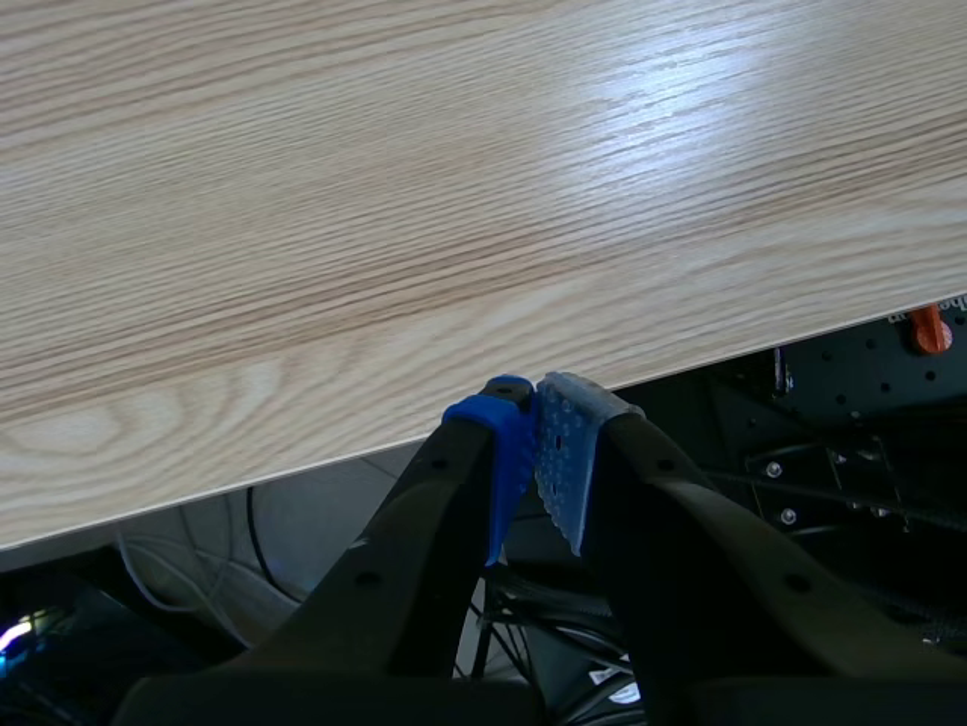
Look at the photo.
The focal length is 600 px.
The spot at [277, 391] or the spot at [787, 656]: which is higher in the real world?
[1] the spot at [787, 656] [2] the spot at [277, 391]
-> 1
